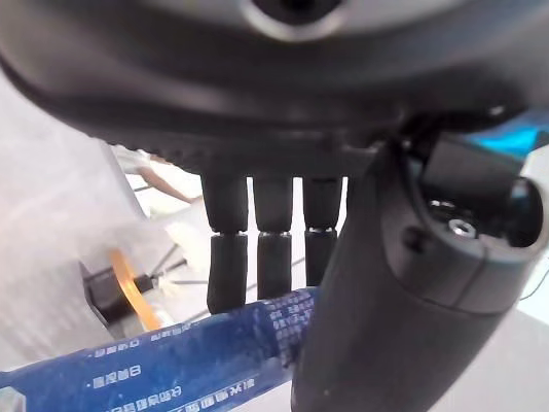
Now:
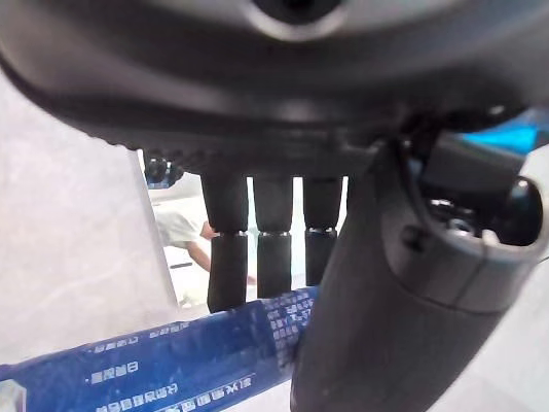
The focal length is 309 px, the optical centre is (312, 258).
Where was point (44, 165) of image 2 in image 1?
hidden
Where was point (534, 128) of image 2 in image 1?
on the gripper
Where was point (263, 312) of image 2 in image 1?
on the gripper
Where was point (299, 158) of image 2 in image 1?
on the gripper
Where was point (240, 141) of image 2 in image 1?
on the gripper
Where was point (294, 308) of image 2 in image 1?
on the gripper
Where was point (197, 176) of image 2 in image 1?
on the gripper
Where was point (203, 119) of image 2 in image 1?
on the gripper
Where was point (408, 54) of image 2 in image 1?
on the gripper
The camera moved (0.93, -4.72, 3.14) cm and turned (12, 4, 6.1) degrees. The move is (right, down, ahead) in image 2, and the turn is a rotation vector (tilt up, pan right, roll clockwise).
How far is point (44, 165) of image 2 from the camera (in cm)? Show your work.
Match in image 1: hidden, so can't triangulate
Depth ≈ 65.2 cm
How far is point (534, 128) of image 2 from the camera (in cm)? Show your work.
Match in image 1: it moves with the camera, so can't triangulate
Depth ≈ 5.5 cm
